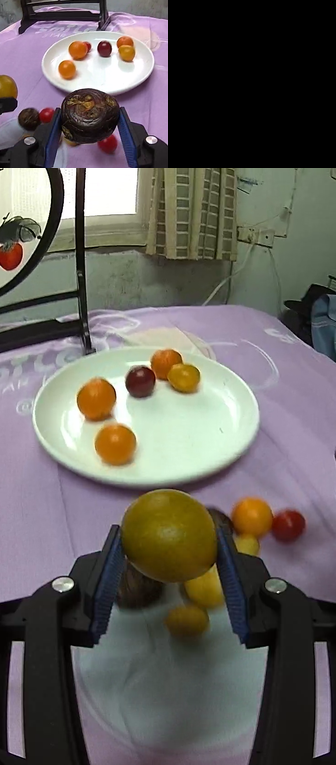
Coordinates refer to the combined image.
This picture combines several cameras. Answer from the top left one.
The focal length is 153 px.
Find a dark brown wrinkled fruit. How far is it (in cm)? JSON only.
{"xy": [90, 115], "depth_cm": 10.2}
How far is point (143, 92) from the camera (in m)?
0.282
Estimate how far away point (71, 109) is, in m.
0.106
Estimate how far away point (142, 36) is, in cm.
43.1
